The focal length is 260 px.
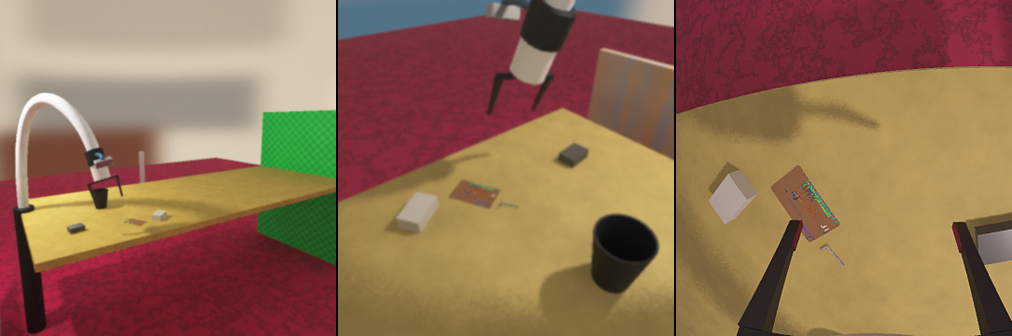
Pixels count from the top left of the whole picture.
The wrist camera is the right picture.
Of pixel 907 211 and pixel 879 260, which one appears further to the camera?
pixel 879 260

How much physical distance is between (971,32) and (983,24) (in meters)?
0.05

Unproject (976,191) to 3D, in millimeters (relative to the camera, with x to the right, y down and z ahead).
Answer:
(136, 25, 244)

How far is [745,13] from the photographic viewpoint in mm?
960

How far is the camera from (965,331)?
0.28 metres

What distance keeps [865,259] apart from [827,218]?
6.7 cm

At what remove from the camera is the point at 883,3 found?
0.78 m

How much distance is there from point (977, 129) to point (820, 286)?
0.28 meters

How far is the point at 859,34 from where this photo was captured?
32.88 inches

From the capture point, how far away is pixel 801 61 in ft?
3.03

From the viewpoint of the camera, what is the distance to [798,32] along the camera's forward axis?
903 mm

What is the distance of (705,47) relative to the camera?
41.91 inches

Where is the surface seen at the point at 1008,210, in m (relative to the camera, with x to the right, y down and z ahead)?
(0.174, 0.046, 0.236)

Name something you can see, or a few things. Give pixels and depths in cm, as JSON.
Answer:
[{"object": "block", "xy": [1002, 241], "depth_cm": 22.6}, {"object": "hex key", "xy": [832, 253], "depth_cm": 31.2}, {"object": "card", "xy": [805, 204], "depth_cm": 31.1}]

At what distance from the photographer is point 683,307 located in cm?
50.7

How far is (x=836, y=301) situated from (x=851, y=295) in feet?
0.09
